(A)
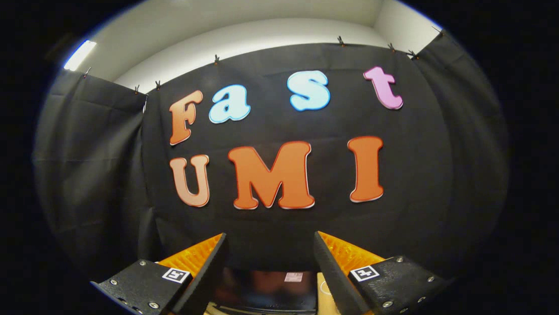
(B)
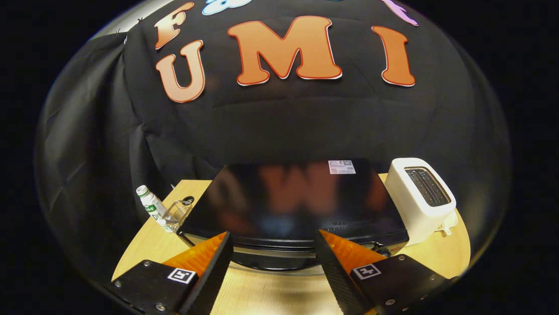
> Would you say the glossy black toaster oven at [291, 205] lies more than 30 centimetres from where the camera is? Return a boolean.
False
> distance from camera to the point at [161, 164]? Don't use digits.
Eighty-one centimetres.
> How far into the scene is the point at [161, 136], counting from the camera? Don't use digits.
Seventy-two centimetres.
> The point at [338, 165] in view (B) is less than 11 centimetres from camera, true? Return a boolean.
False
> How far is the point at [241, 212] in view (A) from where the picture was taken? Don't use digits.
Sixty-six centimetres.
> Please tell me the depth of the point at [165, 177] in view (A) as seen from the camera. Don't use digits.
Eighty centimetres.
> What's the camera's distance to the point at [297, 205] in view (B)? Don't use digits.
Twenty centimetres.
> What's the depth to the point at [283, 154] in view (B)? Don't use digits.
Sixty-four centimetres.
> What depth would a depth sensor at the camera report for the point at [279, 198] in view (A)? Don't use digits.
Sixty-three centimetres.
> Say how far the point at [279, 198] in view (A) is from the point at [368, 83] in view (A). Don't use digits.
Sixty-eight centimetres.
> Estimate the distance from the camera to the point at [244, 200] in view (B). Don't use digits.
Twenty-two centimetres.
